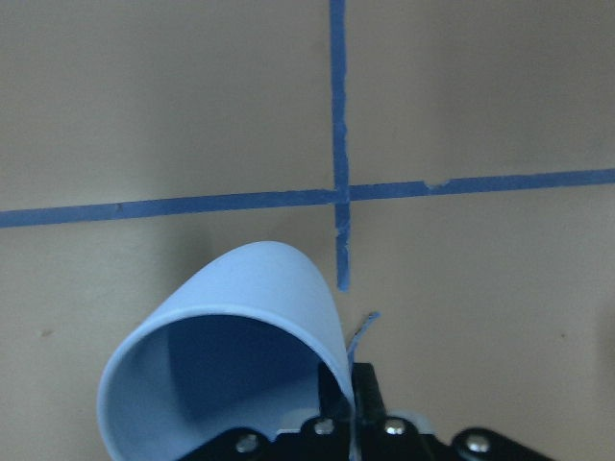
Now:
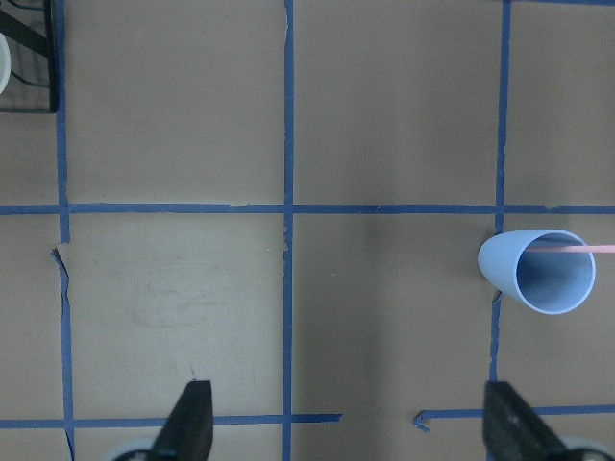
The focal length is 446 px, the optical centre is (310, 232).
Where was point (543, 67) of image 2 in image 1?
out of view
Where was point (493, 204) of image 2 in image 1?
[329, 186]
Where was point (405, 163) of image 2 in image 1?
[156, 123]
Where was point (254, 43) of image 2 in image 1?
out of view
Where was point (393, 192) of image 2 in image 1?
[141, 178]
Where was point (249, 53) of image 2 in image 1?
out of view
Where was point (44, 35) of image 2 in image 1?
out of view
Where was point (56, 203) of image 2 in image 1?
out of view
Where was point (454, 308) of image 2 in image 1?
hidden
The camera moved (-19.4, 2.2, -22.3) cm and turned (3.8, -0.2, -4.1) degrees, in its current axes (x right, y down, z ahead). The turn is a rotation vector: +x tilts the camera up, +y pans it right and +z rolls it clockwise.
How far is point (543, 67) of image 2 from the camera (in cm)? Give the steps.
Same point in image 1: out of view, so can't triangulate
Estimated depth ~ 50.1 cm
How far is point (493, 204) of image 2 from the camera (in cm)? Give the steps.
Same point in image 1: (329, 186)
Lens distortion: small
With the camera's turn undone = (329, 186) rotated by (-3.8, 0.2, 4.1) degrees = (333, 217)
Shift in x = 333 - 493 = -160 px
Pixels from centre = 333 - 310 = 23 px
Depth = (focal length * move right - pixels from centre * move ahead) / shift = (446 * (-19.4) - 23 * (-22.3)) / (-160) = (-8652.4 - (-512.9)) / (-160) = -8139.5 / (-160) = 50.9 cm
